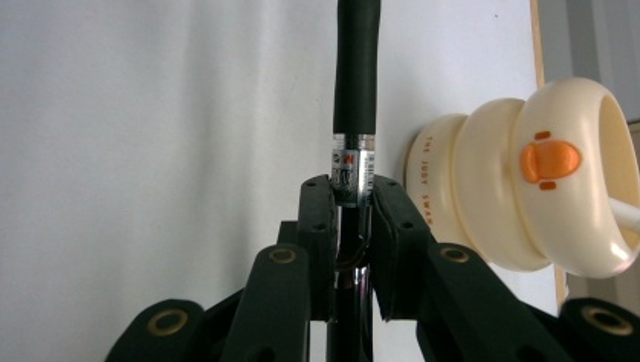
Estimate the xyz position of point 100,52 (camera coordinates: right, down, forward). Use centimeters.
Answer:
(-7.9, -4.6, 11.8)

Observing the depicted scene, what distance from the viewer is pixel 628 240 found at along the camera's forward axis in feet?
0.57

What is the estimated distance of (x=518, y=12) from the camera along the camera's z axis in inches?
15.21

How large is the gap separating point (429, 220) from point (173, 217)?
13.6cm

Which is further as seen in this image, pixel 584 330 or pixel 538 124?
pixel 538 124

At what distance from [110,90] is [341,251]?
0.10 meters

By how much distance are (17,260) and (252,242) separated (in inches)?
3.04

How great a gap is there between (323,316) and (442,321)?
1.06 inches

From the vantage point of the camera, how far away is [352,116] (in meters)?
0.08

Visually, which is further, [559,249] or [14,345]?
[559,249]

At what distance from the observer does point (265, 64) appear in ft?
0.53

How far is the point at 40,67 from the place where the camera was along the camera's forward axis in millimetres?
107

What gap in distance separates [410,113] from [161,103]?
0.16 meters

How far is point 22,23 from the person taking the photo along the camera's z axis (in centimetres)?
10.6

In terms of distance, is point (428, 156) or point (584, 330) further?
point (428, 156)

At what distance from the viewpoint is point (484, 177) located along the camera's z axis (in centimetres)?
16.6

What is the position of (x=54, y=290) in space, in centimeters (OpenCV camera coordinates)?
(-8.3, 3.4, 10.2)

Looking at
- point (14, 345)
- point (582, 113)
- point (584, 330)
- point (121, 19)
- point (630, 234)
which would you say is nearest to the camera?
point (584, 330)

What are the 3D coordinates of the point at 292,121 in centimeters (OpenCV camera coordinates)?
(-1.4, -3.0, 16.7)

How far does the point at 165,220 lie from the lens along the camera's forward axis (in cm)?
12.5

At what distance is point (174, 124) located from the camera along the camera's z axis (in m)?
0.13

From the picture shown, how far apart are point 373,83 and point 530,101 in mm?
125

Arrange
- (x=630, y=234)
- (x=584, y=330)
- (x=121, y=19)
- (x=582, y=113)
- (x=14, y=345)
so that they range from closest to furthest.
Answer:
1. (x=584, y=330)
2. (x=14, y=345)
3. (x=121, y=19)
4. (x=582, y=113)
5. (x=630, y=234)
